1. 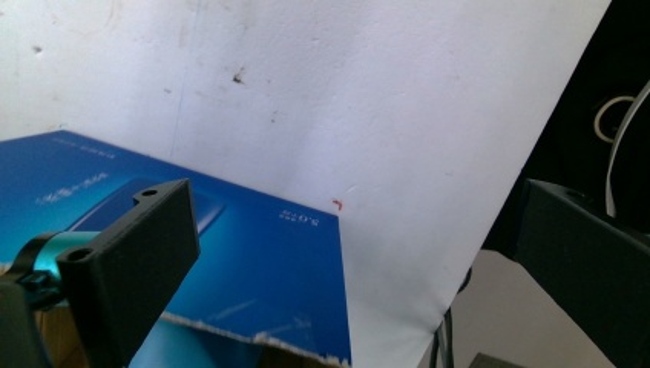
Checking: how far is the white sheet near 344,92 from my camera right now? Estimated at 0.274 metres.
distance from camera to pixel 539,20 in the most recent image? The depth is 0.258 metres.
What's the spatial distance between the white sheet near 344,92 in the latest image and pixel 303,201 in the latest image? Just about 0.102 metres.
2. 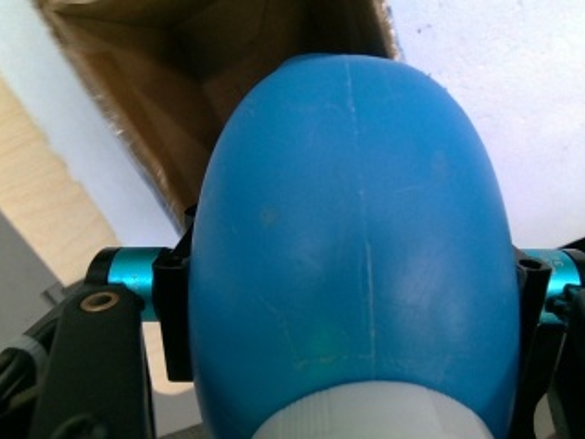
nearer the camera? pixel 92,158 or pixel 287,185 Pixel 287,185 is closer.
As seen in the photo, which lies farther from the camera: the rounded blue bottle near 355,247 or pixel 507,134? Pixel 507,134 lies farther out.
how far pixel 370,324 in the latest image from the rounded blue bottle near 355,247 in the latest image 0.013 metres
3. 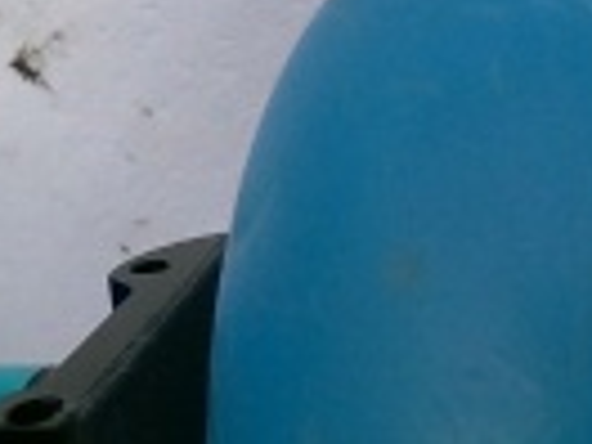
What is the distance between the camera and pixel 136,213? Close to 0.229 metres.
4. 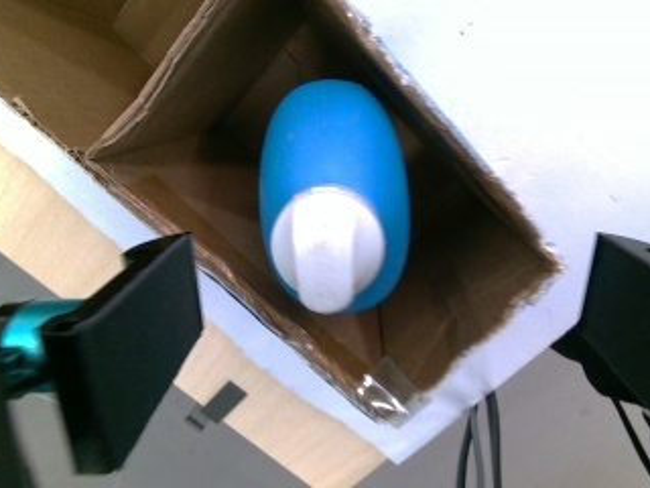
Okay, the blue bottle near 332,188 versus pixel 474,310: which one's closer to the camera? the blue bottle near 332,188
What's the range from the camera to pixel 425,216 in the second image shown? Close to 0.070 metres.
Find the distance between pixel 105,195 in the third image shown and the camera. 0.229 metres from the camera.
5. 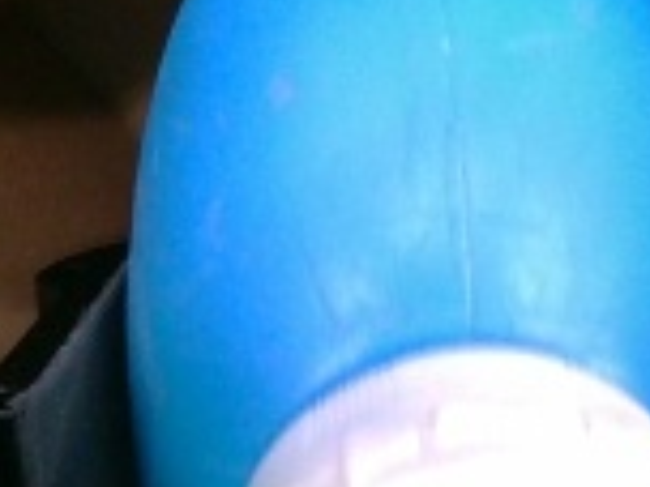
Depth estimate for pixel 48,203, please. The camera is 0.163 metres from pixel 48,203.
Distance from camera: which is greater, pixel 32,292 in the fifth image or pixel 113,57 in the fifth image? My answer is pixel 113,57 in the fifth image.
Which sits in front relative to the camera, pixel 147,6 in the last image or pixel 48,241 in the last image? Closer: pixel 48,241 in the last image
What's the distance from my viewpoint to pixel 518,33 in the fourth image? 0.281 metres from the camera.
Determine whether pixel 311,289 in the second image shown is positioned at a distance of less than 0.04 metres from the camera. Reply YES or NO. NO.
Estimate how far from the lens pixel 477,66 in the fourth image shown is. Depth: 0.289 metres.
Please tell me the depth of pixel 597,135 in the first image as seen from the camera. I'd estimate 0.397 metres.
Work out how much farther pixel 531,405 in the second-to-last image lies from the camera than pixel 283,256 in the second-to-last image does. Roughly 1.028 metres farther from the camera.
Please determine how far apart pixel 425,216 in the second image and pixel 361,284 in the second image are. Straight line: 0.017 metres.
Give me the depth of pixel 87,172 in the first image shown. Its depth is about 0.228 metres.
